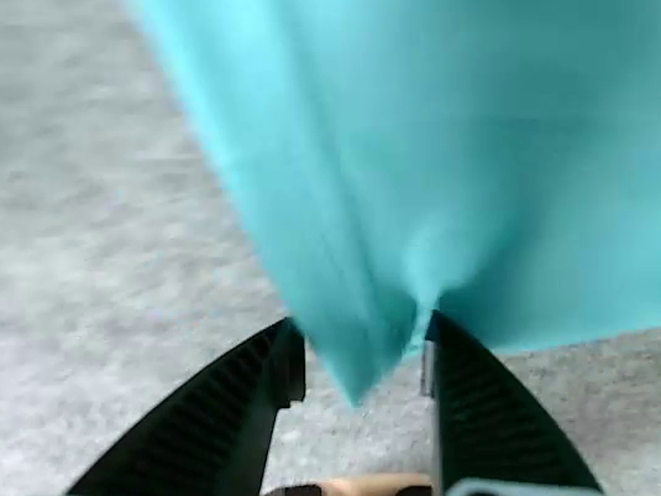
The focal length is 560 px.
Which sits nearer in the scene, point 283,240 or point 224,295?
point 283,240

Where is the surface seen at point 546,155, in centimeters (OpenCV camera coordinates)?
(4.3, -1.8, 11.1)

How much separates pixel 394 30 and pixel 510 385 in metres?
0.07

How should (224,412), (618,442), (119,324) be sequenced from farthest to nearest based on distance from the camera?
(618,442)
(119,324)
(224,412)

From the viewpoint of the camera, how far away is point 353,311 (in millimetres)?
127

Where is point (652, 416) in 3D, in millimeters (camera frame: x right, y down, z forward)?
(115, 60, 203)

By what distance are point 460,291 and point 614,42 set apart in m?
0.06

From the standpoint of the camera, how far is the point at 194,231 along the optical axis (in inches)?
4.91

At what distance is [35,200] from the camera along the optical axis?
4.56 inches

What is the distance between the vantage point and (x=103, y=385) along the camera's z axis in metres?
0.17

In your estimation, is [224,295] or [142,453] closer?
[142,453]

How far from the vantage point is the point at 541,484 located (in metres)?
0.08

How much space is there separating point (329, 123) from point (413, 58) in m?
0.02

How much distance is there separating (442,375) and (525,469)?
2.5 cm

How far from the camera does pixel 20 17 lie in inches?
3.48

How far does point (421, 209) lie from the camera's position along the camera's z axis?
11.4cm

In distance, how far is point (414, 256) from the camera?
0.12 metres

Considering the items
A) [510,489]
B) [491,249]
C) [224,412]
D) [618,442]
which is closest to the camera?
[510,489]

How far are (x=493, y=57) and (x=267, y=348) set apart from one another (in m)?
0.07

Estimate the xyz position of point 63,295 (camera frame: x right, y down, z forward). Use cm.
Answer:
(-6.5, 1.2, 13.8)

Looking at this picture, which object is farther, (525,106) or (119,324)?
(119,324)

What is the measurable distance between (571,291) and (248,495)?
8.4cm

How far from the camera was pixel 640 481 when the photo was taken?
0.25 m
